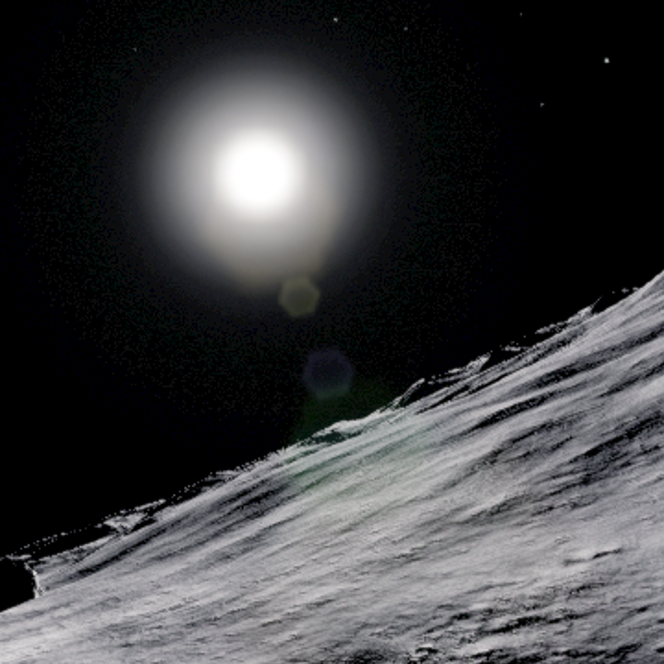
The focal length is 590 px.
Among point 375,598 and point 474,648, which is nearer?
point 474,648

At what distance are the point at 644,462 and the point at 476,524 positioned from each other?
9.58 meters

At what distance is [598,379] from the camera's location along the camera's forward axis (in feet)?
224

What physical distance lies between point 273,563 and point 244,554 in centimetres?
1233

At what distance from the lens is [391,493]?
54.5 metres

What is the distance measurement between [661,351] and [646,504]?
4435cm

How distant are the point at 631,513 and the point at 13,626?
65431 millimetres

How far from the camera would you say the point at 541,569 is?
942 inches

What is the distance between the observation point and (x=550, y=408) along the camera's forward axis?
205 feet

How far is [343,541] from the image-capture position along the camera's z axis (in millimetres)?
43172

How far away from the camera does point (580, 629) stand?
18.2 metres

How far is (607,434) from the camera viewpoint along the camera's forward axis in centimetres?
4123

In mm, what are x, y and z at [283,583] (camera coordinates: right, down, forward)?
(-3208, 16327, 37835)

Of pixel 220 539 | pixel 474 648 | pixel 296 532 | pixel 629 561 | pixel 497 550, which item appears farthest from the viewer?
pixel 220 539

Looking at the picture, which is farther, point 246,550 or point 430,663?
point 246,550

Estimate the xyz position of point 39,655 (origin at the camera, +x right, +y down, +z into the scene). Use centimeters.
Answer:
(-2009, 2233, 3972)

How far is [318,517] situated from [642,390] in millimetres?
32530

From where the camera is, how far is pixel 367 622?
1007 inches

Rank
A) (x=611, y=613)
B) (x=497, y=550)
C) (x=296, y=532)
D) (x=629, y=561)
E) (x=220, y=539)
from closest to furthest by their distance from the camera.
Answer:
(x=611, y=613) < (x=629, y=561) < (x=497, y=550) < (x=296, y=532) < (x=220, y=539)

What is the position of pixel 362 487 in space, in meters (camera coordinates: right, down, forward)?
(3.32, 17.86, 66.84)

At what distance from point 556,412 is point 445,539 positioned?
30.1m

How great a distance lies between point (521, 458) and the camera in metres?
45.7

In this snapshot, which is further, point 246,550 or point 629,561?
point 246,550
